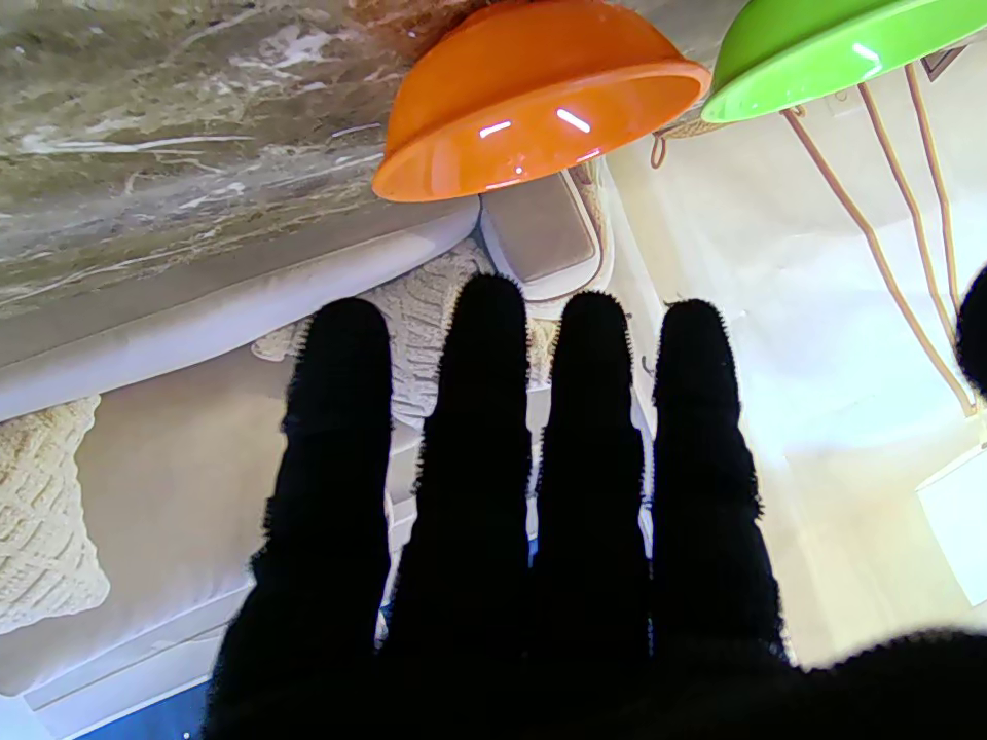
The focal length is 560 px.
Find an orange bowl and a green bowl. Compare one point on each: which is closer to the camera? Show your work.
Orange bowl: at (554, 80), depth ≈ 17.9 cm
Green bowl: at (805, 47), depth ≈ 22.1 cm
Comparison: 17.9 < 22.1
Closer: orange bowl
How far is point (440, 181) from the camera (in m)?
0.275
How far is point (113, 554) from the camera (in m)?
0.461
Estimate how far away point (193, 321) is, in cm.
48.3
